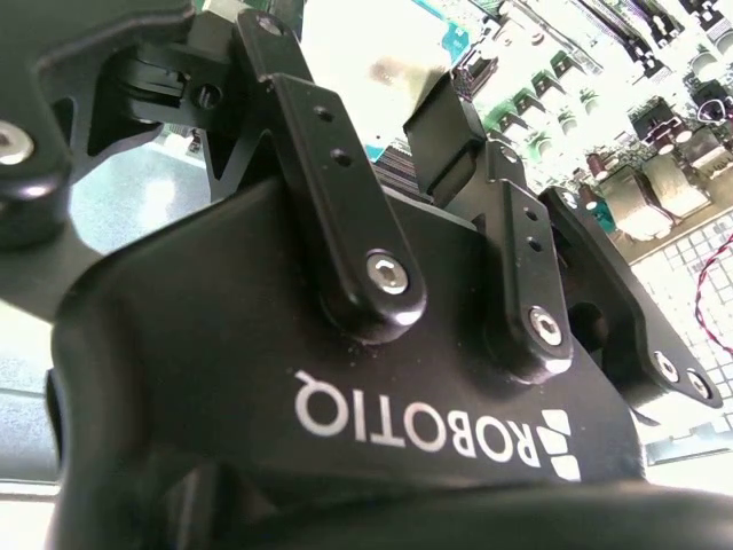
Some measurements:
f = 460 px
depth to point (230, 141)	12 centimetres.
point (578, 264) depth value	12 centimetres.
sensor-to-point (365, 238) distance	7 centimetres.
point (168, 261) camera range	6 centimetres.
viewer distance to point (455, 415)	7 centimetres.
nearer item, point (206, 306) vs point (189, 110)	Point (206, 306).
